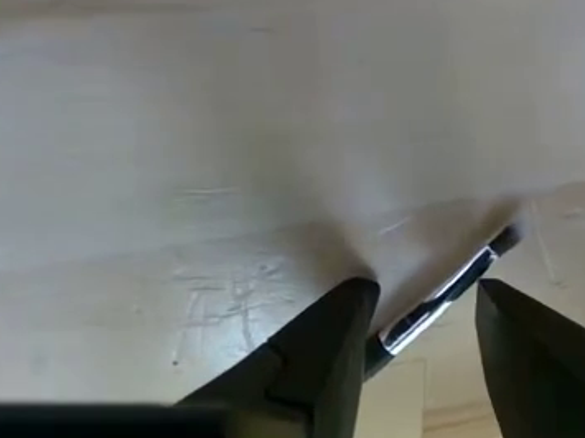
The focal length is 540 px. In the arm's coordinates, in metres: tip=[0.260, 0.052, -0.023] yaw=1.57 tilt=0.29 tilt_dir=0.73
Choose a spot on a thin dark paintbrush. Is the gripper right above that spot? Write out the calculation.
Thin dark paintbrush: at (449, 298)
Spot straight below the gripper: (423, 298)
Gap right in the picture ≈ 0.004 m
Gap up in the picture ≈ 0.001 m
Picture right, in the arm's axes = (cos(yaw), sin(yaw)) = (cos(1.57), sin(1.57)) = (0.001, 1.000)
Picture up, in the arm's axes = (-sin(yaw), cos(yaw)) = (-1.000, 0.001)
Move = gap right * picture right + gap up * picture up = 0.004 * (0.001, 1.000) + 0.001 * (-1.000, 0.001) = (-0.001, 0.004) m
Goal = tip + move = (0.260, 0.052) + (-0.001, 0.004) = (0.259, 0.056) m
Length of the move = sqrt((-0.001)^2 + 0.004^2) = 0.004 m
Lined up (within 0.02 m)? 0.004 < 0.02, so yes
